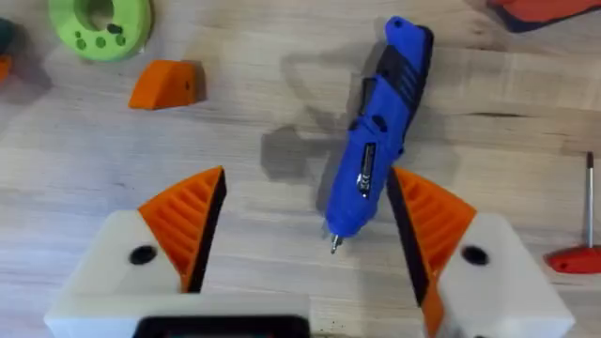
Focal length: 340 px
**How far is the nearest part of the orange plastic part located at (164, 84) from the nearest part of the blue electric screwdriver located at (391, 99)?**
5.7 inches.

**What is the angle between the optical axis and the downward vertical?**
14°.

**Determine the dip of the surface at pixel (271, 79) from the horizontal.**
0°.

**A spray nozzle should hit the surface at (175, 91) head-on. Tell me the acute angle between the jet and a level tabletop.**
2°.

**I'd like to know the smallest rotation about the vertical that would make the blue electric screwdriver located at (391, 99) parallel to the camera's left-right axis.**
74°.

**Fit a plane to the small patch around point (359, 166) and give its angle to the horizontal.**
19°.

